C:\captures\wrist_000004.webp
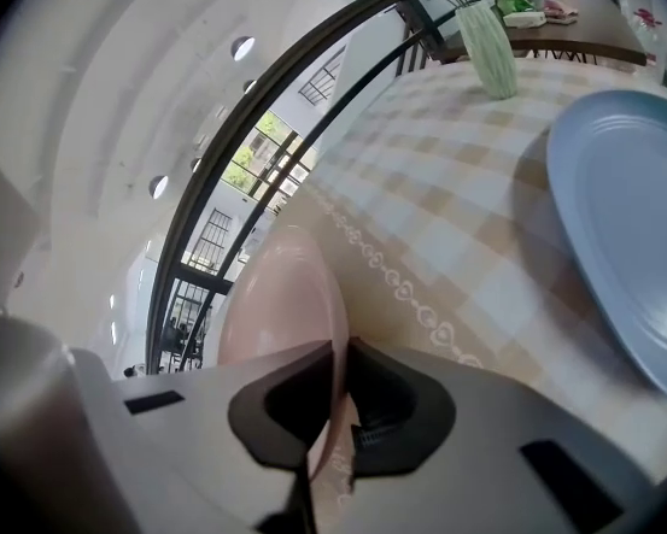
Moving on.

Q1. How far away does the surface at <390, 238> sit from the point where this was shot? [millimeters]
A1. 194 mm

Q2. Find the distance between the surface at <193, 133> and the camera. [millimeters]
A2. 3991 mm

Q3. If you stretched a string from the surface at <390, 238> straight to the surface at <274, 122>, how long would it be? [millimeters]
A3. 8045 mm

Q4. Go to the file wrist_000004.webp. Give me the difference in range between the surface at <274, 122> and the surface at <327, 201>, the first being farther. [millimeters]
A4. 5300 mm

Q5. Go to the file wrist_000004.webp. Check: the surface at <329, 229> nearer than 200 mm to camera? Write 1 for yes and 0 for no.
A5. 0

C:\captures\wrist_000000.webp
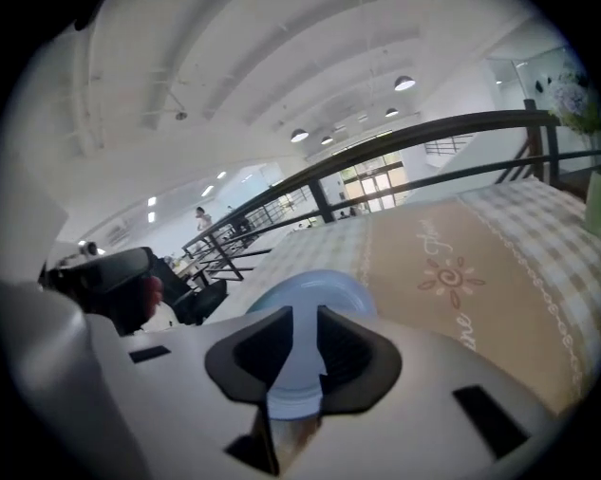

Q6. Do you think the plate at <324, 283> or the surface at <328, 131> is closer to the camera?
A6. the plate at <324, 283>

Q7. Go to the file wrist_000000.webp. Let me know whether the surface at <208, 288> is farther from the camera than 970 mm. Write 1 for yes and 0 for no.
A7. 1

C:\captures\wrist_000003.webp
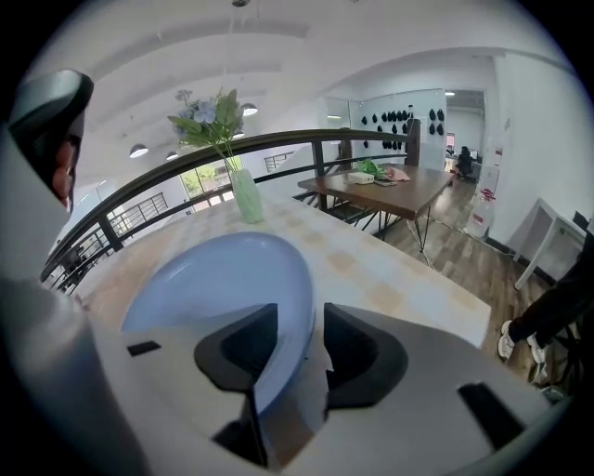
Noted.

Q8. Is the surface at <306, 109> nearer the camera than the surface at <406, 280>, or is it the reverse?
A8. the surface at <406, 280>

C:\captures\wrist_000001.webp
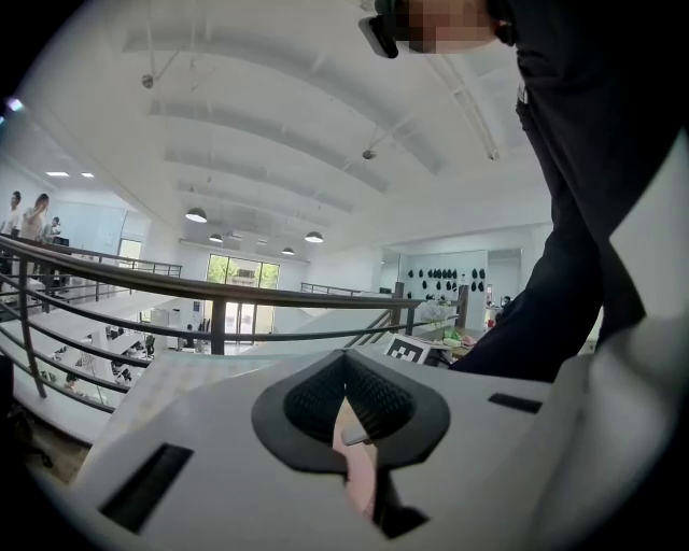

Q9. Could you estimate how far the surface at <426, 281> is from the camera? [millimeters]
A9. 4879 mm

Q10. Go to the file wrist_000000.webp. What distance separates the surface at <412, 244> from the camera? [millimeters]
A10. 286 mm

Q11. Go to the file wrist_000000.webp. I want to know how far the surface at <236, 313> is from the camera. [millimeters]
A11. 368 mm

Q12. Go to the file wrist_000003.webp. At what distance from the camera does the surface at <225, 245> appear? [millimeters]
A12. 216 mm

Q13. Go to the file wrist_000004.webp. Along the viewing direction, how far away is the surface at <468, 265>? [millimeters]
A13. 126 mm

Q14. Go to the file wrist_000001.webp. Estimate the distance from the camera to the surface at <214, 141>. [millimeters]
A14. 2392 mm

